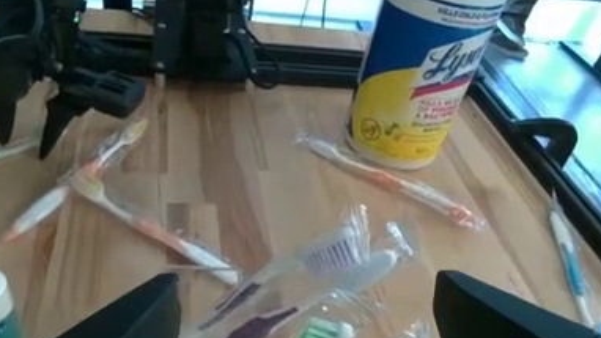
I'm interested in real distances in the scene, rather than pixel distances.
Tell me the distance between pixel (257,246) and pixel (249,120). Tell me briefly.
192 mm or so.
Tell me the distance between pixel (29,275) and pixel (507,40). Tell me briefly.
3139 mm or so.
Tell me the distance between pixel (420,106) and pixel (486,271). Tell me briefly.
166 mm or so.
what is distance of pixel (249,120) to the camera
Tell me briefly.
About 576 mm.
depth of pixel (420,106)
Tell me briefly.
Maybe 502 mm.
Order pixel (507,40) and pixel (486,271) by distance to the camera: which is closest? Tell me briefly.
Pixel (486,271) is closer.
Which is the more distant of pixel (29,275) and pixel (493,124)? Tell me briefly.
The farther one is pixel (493,124).
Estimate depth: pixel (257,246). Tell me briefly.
I'd say 428 mm.
